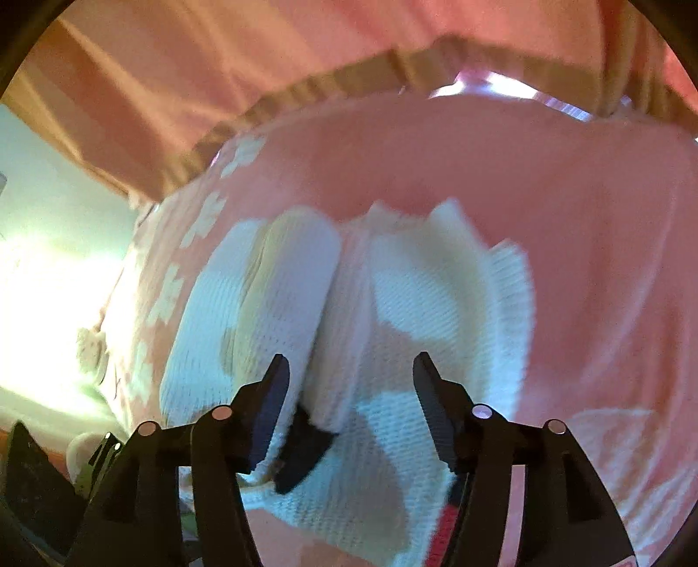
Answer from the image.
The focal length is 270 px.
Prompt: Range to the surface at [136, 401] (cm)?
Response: About 32.2 centimeters.

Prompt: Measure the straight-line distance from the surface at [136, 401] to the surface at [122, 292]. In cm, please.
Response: Around 31.6 centimeters.

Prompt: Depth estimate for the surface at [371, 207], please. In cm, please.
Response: Approximately 22.7 centimeters.

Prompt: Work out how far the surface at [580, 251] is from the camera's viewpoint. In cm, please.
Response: Roughly 14.8 centimeters from the viewpoint.

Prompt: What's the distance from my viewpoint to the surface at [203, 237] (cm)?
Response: Close to 37.0 centimeters.

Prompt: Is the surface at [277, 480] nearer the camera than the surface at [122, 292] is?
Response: Yes.

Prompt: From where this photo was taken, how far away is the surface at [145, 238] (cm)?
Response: Roughly 51.6 centimeters from the viewpoint.

